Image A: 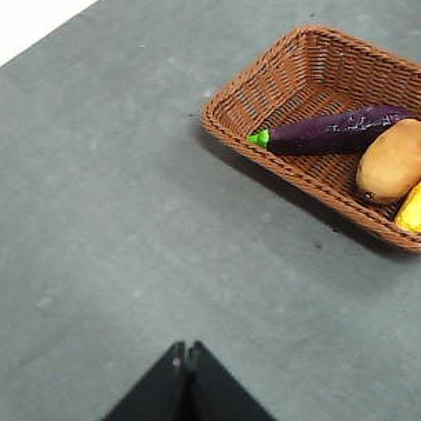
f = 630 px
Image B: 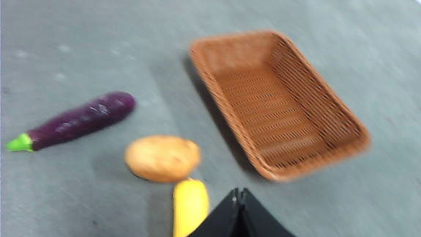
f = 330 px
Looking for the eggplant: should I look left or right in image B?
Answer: Left.
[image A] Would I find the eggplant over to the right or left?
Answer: Right.
